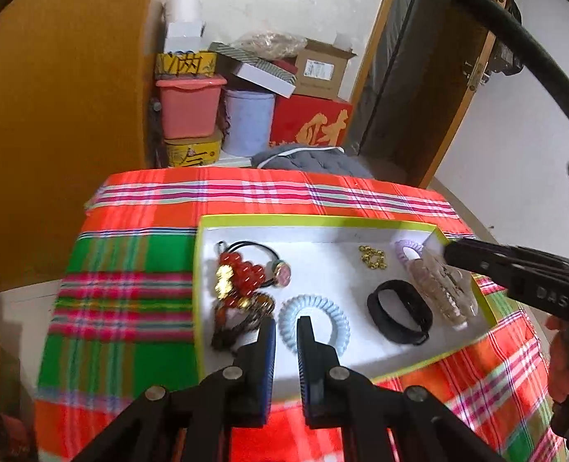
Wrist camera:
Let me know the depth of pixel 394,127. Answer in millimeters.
1771 mm.
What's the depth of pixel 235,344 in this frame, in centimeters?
15.6 cm.
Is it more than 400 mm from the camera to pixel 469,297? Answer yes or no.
No.
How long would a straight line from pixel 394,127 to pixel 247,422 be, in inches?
83.6 in.
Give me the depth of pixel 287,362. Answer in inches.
6.2 in.
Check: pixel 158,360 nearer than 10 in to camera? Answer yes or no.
Yes.
